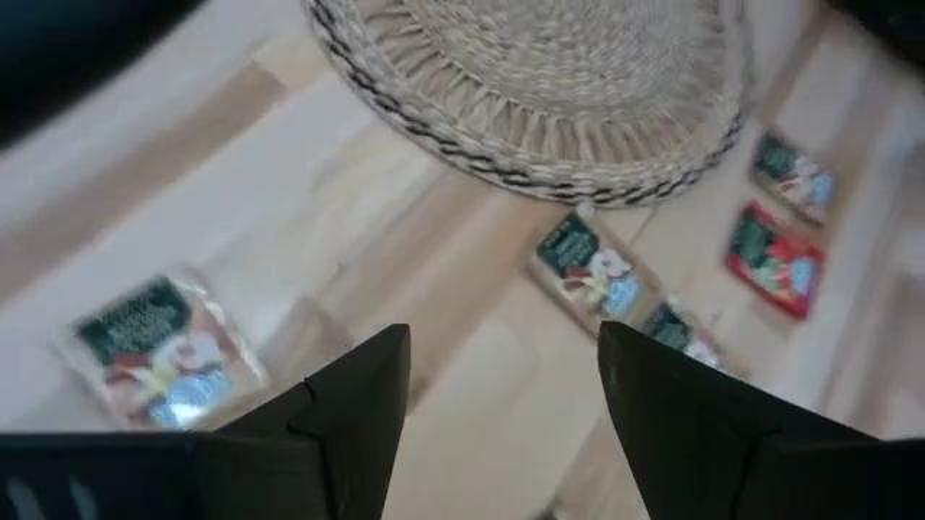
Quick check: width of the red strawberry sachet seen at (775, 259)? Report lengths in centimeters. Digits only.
7.5

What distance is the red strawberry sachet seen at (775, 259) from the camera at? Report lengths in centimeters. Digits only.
33.8

